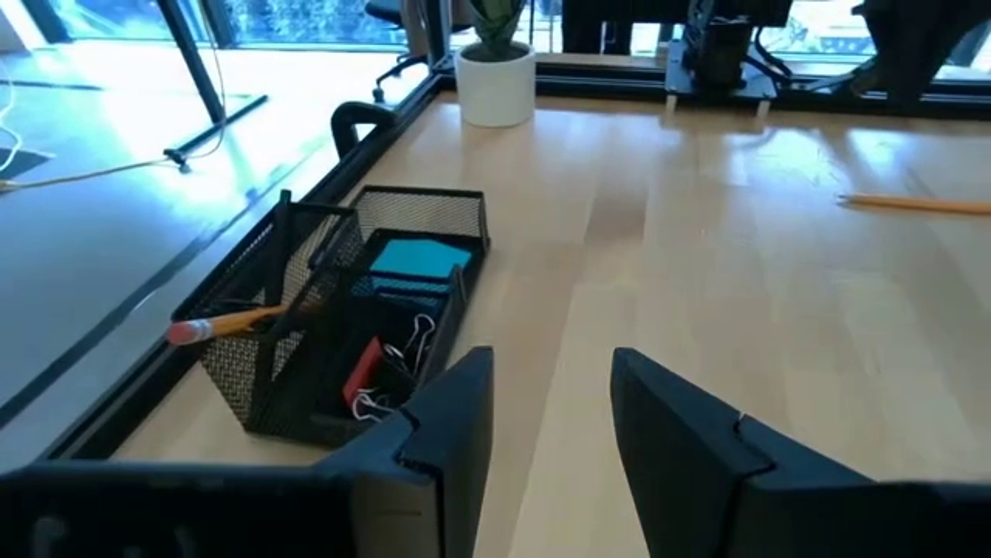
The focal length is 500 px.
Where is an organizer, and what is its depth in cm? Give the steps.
Position in the image: (369, 287)
Endpoints: (223, 396), (475, 193)
Size in pixels = sqrt((475 - 223)**2 + (396 - 193)**2) = 324 px
Real size ~ 22.2 cm
Depth = focal length * real size / size in pixels = 500 * 22.2 / 324 = 34.3 cm
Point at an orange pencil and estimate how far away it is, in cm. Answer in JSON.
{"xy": [923, 203], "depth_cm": 44.2}
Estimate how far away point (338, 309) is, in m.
0.315
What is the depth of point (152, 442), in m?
0.296
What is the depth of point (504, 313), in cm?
36.7
